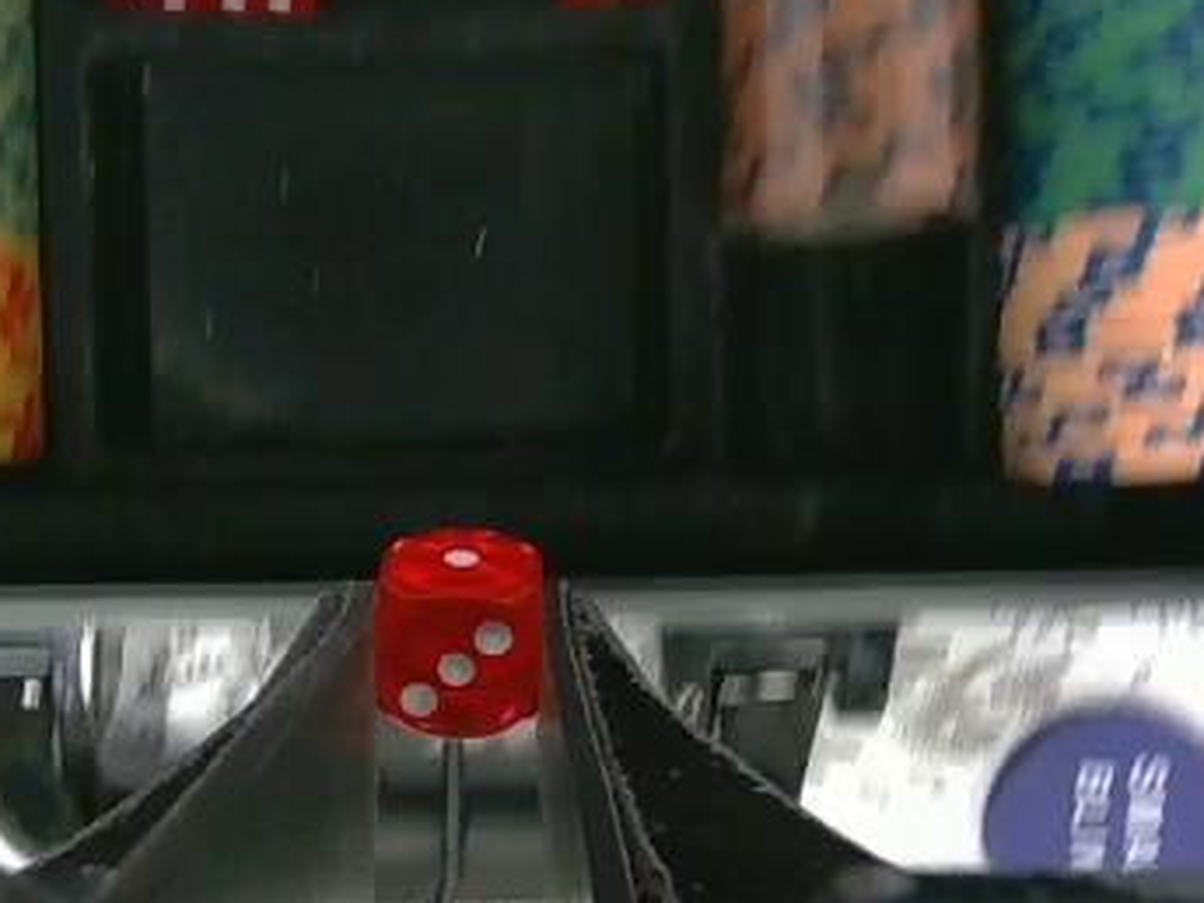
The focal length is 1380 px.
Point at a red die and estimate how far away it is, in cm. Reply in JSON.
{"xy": [460, 589], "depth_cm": 14.5}
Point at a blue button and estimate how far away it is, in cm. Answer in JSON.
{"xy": [1111, 789], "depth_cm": 25.1}
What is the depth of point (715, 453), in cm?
22.5
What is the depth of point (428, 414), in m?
0.240
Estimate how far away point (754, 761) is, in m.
0.220
